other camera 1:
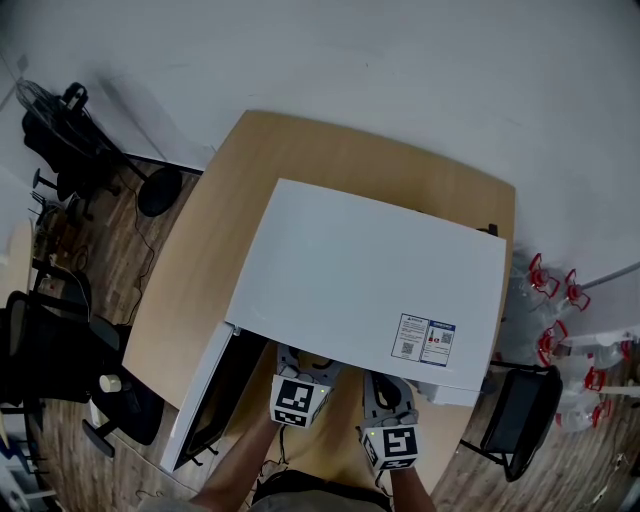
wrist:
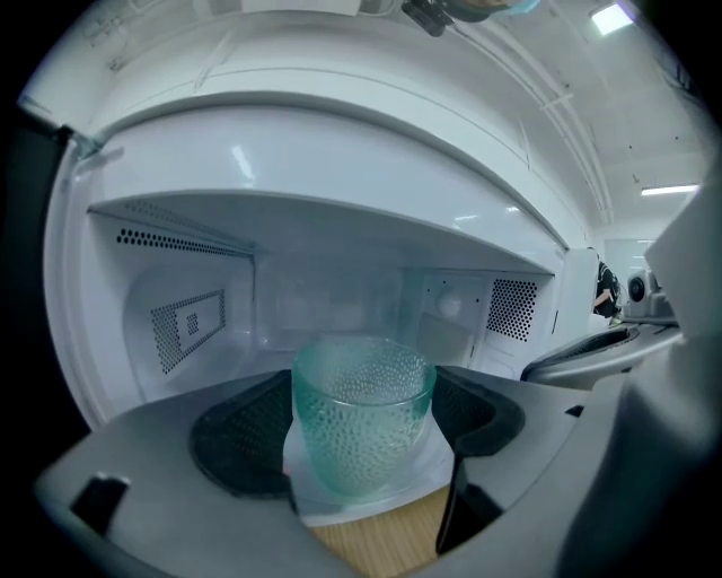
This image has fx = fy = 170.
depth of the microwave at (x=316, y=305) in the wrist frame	0.31 m.
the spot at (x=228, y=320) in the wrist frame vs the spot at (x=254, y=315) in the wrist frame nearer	The spot at (x=228, y=320) in the wrist frame.
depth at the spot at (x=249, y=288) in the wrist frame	0.25 m.
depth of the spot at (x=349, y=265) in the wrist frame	0.31 m.
